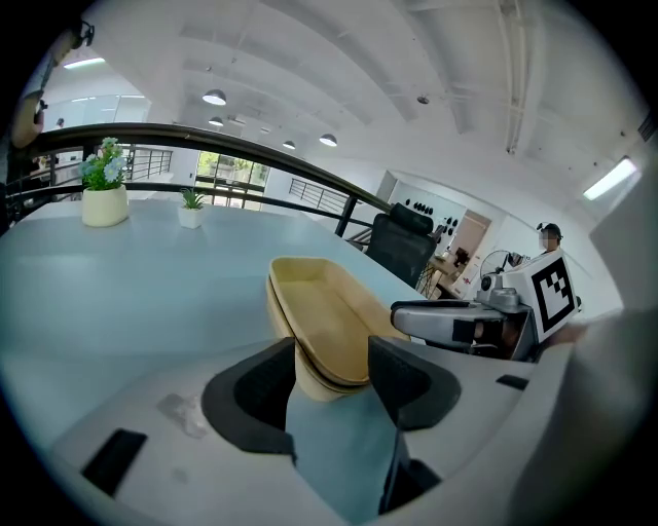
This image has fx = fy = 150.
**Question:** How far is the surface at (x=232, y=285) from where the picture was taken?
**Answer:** The depth is 206 mm.

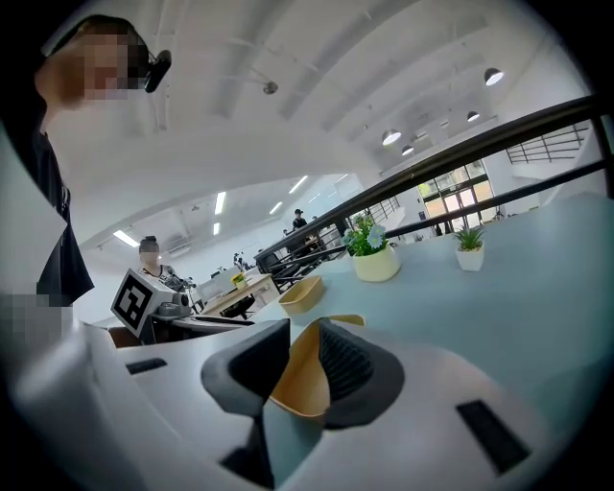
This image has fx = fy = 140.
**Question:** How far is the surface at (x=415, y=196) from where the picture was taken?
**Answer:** The depth is 5486 mm.

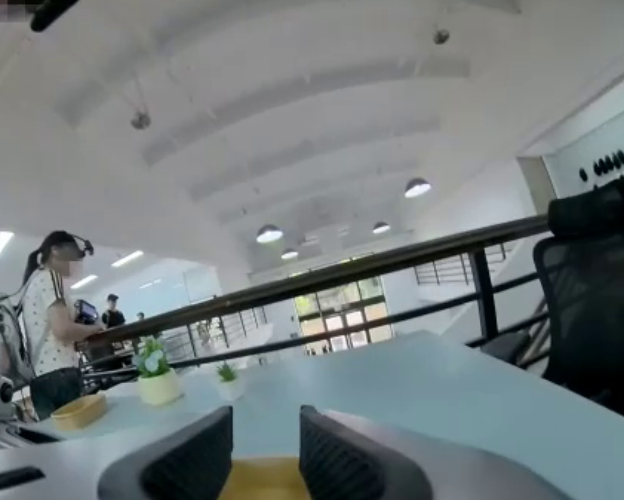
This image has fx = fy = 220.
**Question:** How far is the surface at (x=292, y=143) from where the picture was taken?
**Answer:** The depth is 4186 mm.

